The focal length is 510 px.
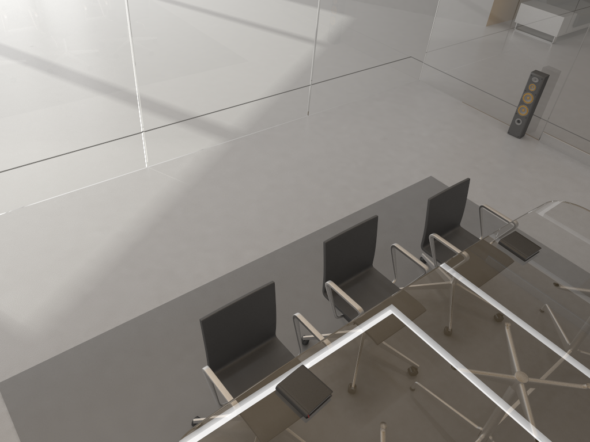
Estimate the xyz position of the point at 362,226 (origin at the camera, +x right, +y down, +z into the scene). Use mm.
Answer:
(392, 32, 2956)

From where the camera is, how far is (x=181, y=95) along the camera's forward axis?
14.4 feet

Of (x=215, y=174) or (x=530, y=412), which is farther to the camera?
(x=215, y=174)

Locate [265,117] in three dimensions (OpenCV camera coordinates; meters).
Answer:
(-0.30, -1.05, 5.17)

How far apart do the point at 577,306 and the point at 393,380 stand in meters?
1.16

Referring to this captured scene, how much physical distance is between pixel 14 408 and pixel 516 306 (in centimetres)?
273

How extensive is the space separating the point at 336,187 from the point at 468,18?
108 inches

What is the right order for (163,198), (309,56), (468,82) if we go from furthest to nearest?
(468,82) > (309,56) > (163,198)

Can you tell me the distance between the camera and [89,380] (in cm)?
292

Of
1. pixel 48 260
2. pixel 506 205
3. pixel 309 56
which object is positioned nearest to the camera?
pixel 48 260

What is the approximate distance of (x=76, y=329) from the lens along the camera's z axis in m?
3.19

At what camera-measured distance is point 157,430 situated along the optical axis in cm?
273

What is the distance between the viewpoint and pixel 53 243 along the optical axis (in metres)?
3.76

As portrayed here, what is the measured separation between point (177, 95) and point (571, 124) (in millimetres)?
3912

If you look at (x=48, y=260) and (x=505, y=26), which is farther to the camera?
(x=505, y=26)

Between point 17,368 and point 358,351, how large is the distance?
2006 millimetres

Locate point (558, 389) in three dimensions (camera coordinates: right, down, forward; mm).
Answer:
(1171, 753, 2276)

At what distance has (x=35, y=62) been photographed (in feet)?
11.5

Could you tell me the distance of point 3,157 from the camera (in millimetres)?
3725

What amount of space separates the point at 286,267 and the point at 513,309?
1.63m

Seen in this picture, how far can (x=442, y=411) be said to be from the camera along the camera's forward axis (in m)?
2.15

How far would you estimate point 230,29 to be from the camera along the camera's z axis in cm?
435

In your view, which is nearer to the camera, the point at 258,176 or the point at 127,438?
the point at 127,438
